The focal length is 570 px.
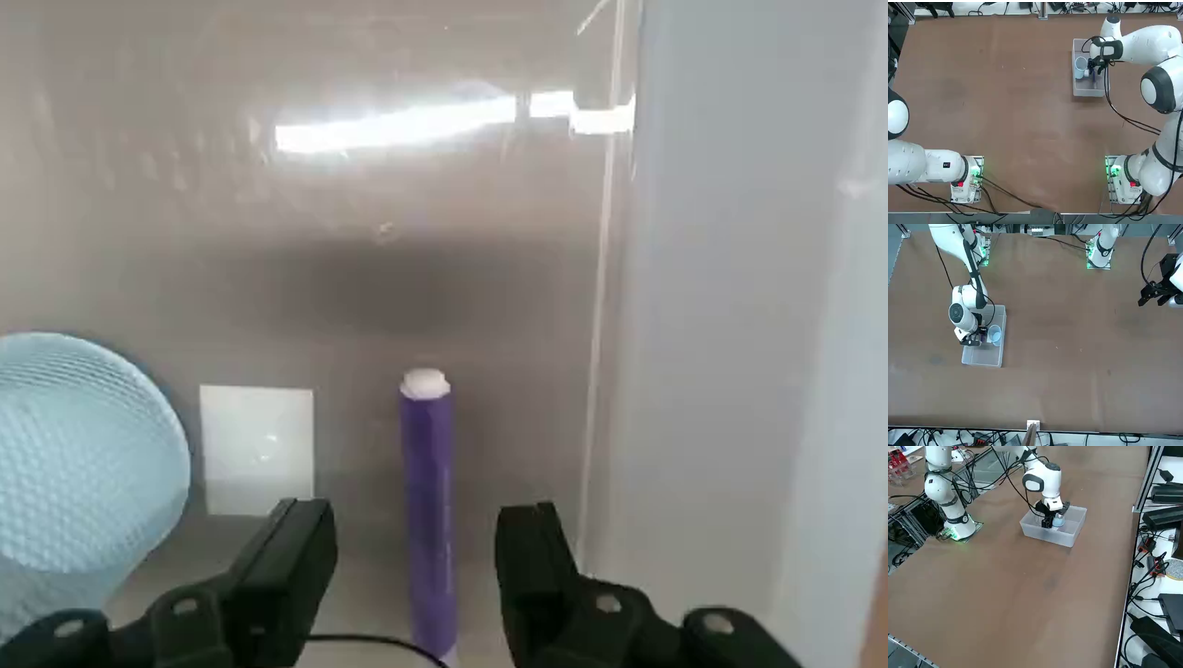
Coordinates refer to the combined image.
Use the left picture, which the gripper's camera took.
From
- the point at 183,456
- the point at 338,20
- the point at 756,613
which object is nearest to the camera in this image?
the point at 338,20

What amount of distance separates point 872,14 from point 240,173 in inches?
7.30

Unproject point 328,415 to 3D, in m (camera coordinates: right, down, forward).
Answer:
(-0.037, 0.026, 0.181)

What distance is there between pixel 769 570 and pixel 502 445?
11.1 cm

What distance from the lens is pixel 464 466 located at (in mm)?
186

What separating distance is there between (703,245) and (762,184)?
25mm

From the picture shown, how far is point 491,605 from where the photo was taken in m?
0.20

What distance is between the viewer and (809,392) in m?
0.18

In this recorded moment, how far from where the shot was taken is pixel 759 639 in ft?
0.28

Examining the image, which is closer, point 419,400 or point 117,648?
point 117,648

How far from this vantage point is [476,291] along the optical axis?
0.568 ft

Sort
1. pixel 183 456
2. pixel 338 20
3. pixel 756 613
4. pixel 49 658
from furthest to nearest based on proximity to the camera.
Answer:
pixel 756 613 → pixel 183 456 → pixel 338 20 → pixel 49 658

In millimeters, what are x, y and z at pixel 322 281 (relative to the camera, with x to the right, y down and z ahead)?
(-36, -16, 171)

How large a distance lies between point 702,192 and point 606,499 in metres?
0.10

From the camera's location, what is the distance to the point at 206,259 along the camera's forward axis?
16.9 centimetres

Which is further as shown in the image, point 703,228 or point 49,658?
point 703,228

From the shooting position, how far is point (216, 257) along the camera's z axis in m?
0.17

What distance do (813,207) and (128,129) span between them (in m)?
0.20

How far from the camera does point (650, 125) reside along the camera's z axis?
0.537 ft

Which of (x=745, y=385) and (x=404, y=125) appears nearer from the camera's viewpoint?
(x=404, y=125)

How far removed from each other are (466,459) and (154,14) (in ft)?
0.52

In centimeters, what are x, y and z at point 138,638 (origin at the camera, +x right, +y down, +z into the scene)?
(-5.0, 5.0, 9.2)

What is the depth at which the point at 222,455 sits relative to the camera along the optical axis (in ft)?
0.60
